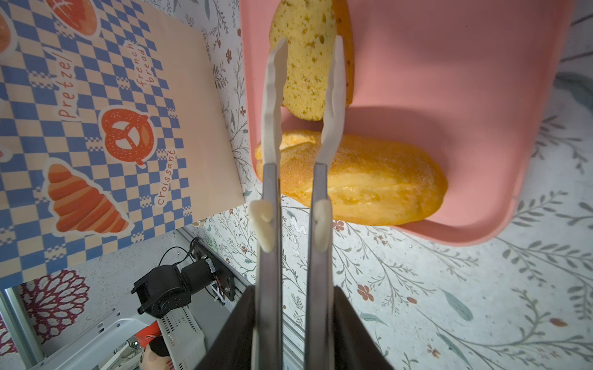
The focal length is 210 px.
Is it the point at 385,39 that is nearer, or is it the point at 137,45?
the point at 385,39

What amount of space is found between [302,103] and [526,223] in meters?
0.184

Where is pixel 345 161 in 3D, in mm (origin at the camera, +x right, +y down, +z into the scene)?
(37, -13, 152)

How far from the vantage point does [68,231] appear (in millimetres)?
177

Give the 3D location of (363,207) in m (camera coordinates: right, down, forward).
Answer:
(0.053, 0.020, 0.158)

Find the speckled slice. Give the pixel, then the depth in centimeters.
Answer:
(305, 64), 19.1 centimeters

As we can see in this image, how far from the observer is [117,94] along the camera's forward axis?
0.709 feet

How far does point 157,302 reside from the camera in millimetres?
400

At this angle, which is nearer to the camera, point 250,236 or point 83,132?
point 83,132

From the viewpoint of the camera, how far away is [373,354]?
0.195 feet

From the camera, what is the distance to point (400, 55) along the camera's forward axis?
15.8 centimetres

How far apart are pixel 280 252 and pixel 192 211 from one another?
22.9 centimetres

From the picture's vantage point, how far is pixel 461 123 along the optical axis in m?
0.141

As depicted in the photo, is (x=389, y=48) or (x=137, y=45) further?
(x=137, y=45)

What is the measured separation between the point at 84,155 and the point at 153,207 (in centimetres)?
7.5

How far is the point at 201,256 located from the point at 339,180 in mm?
506

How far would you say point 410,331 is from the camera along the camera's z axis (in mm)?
200

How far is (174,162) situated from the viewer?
258mm
